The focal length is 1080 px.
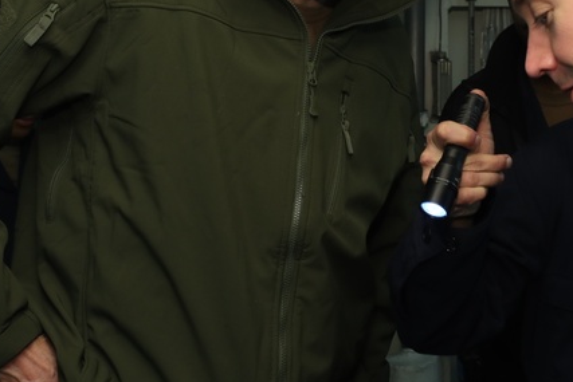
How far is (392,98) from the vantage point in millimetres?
2323

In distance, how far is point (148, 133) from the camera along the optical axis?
2080 mm

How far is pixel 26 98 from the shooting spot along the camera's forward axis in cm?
208

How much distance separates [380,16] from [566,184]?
0.59m

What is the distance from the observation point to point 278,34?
214cm

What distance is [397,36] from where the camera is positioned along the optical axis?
94.0 inches

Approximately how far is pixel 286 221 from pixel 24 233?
1.70 ft

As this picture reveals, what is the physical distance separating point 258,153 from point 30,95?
435mm

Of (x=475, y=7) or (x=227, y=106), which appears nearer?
(x=227, y=106)

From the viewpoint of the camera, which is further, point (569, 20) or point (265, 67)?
point (265, 67)

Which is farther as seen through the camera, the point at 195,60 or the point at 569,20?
the point at 195,60

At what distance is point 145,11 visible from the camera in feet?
6.85

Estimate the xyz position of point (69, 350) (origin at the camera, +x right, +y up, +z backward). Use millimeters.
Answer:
(-397, -294, -2090)

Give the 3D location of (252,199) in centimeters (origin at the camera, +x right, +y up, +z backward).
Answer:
(-6, -1, -211)

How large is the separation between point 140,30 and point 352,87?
44 cm

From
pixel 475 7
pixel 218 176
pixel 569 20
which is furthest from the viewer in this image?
pixel 475 7

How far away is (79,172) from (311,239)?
46 cm

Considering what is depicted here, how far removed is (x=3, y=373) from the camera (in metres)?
2.07

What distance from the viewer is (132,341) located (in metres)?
2.09

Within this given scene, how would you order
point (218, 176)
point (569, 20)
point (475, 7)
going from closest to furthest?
1. point (569, 20)
2. point (218, 176)
3. point (475, 7)

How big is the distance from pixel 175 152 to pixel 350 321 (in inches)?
20.5

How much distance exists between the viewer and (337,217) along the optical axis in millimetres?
2159

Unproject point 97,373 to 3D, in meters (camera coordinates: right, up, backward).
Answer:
(-0.34, -0.33, -2.07)
